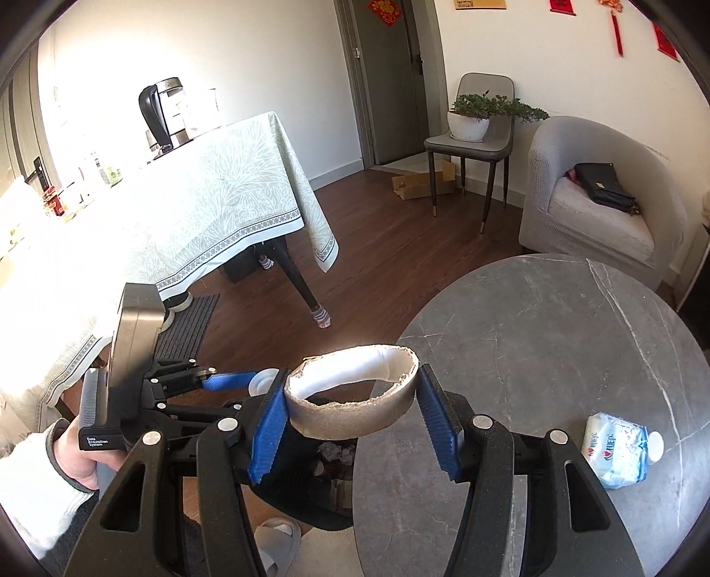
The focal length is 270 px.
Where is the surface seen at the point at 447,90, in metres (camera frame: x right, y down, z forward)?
(0.572, -1.288, 1.243)

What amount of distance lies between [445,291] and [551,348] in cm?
12.9

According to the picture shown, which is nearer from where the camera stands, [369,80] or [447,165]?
[447,165]

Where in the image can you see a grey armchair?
(595, 209)

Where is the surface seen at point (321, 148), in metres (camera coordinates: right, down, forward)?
(-0.256, -1.183, 1.907)

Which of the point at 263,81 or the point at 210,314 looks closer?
the point at 210,314

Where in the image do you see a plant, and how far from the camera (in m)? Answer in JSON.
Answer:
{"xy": [472, 112], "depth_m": 0.922}

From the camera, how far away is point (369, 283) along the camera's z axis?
3.619 feet

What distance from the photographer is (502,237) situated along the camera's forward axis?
1.197 meters

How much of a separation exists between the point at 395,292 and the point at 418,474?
0.901 meters

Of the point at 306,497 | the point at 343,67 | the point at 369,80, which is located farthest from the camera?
the point at 369,80

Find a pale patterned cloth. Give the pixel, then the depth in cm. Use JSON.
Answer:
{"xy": [213, 200], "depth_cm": 48.4}

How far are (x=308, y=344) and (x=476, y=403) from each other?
783 millimetres

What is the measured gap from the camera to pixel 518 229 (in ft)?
4.041

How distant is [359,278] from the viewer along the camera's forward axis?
1.135 meters

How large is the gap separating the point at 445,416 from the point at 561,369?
0.194m

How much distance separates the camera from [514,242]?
1155 millimetres

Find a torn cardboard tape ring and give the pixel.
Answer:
(355,391)

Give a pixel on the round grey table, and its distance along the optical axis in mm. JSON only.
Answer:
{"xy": [555, 337], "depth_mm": 213}

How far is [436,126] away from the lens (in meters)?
2.290

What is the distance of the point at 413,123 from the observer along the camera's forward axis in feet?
7.250

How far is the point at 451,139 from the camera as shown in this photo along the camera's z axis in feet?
3.809
